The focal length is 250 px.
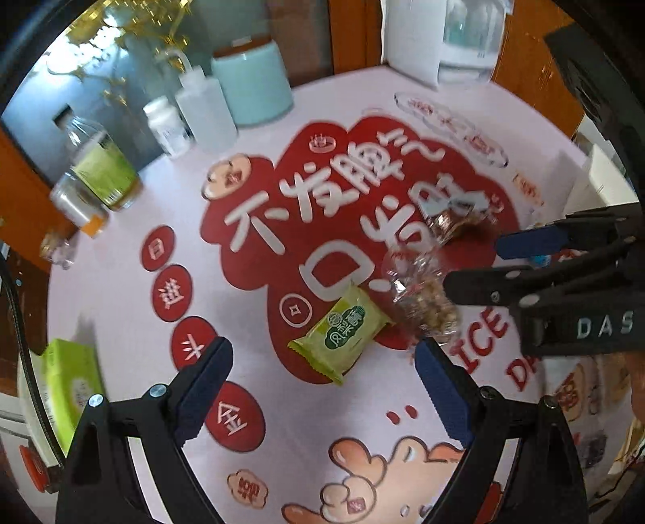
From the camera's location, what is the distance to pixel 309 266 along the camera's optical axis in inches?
8.45

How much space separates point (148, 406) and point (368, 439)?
0.507 feet

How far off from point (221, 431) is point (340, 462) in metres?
0.098

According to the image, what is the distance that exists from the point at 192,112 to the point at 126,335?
27.8 centimetres

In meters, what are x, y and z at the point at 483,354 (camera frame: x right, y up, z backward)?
(0.138, -0.069, -0.169)

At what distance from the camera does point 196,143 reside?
310 millimetres

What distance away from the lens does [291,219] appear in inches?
9.32

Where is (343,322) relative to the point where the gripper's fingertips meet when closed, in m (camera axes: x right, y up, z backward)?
(0.017, 0.000, -0.046)

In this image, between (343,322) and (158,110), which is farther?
(158,110)

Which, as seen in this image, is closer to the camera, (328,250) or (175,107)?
(328,250)

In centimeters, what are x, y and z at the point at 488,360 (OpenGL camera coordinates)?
(14.2, -7.4, -16.6)

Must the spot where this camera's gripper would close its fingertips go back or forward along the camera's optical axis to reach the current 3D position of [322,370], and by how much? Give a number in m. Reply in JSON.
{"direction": "forward", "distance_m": 0.036}

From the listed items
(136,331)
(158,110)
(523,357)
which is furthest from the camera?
(158,110)

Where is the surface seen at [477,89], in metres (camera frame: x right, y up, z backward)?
(0.361, 0.423, -0.364)

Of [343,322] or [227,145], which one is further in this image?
[227,145]

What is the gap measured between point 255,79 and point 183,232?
0.223 metres

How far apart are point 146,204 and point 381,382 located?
0.355m

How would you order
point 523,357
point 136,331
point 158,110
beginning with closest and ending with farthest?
point 523,357
point 136,331
point 158,110

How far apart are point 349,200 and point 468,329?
0.547ft

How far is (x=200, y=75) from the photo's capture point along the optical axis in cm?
20.8

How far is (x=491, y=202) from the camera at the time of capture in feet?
0.756

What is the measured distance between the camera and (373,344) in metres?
0.183

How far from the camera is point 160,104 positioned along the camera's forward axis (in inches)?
8.74

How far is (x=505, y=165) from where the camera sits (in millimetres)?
257

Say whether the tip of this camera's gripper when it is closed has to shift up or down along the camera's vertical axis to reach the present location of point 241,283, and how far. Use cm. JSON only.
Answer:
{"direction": "up", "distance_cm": 2.6}

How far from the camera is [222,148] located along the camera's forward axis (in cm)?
30.1

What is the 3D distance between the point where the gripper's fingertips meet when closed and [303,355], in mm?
62
